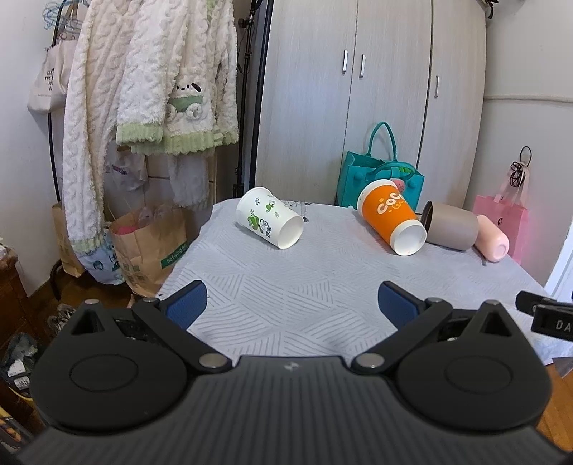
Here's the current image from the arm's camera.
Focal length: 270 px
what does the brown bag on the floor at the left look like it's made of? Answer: it looks like it's made of paper.
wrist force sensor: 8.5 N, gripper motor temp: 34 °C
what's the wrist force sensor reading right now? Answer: 8.5 N
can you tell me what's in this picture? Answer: a black gripper is held over a table or bed covered in a light patterned cloth with several cups lying on their sides, with bags, hanging clothes and a pale wardrobe around it.
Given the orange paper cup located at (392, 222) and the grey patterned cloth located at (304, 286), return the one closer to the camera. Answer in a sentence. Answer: Comparing the orange paper cup located at (392, 222) with the grey patterned cloth located at (304, 286), the nearer to the camera is the grey patterned cloth.
